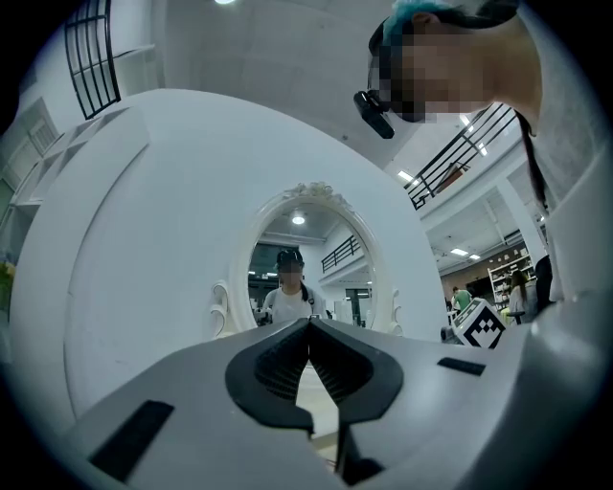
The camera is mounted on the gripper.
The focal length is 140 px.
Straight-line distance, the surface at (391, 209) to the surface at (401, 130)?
~166.7 in

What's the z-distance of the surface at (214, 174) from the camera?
~19.5 in

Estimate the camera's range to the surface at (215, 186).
~18.7 in

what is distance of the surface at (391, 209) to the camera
~31.7 in

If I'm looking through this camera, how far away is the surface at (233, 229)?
~16.8 in

